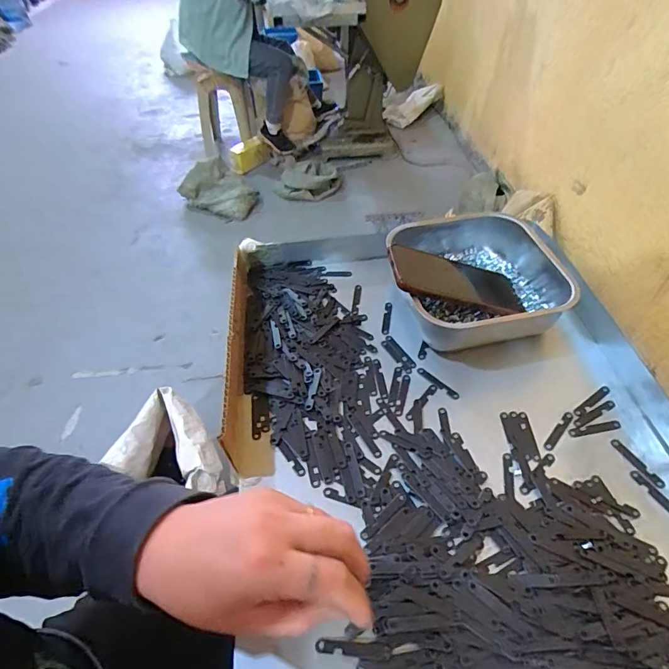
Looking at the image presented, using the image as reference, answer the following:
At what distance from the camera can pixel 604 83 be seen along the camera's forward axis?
1559mm

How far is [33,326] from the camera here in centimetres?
177.9

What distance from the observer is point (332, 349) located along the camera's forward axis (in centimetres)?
49.8

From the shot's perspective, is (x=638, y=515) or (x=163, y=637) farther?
(x=163, y=637)

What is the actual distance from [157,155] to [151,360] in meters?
1.539

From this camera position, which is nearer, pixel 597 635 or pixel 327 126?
pixel 597 635

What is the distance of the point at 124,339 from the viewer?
1.691 metres

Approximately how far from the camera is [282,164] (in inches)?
96.09

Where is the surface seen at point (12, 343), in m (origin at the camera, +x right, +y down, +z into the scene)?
(-1.219, 0.034, 1.689)

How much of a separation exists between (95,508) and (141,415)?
3.016 feet

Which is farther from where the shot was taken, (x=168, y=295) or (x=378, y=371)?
(x=168, y=295)

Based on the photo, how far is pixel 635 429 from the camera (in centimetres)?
42.8

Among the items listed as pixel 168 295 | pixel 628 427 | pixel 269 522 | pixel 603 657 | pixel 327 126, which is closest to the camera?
pixel 269 522

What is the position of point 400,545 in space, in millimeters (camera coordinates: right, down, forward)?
(52, 166, 352)

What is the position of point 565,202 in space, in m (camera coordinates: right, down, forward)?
(0.936, -0.536, 1.809)

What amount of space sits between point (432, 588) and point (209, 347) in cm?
139.4

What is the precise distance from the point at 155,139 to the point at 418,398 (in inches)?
105.21

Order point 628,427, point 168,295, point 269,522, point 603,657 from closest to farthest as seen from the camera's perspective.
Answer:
point 269,522 → point 603,657 → point 628,427 → point 168,295

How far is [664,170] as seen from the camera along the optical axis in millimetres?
1382

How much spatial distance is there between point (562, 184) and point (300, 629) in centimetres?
202.7

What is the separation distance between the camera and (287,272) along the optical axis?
0.590 meters

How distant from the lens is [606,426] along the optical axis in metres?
0.432

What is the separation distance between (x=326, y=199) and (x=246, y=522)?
2.265m
